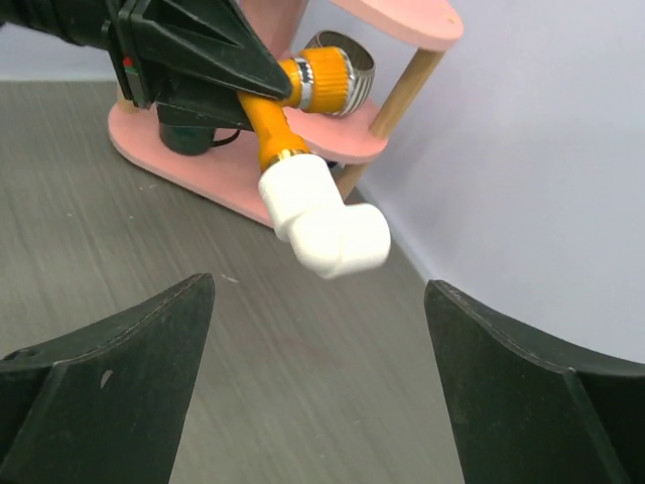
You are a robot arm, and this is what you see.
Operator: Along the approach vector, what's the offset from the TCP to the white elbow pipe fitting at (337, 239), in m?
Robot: It's 0.034 m.
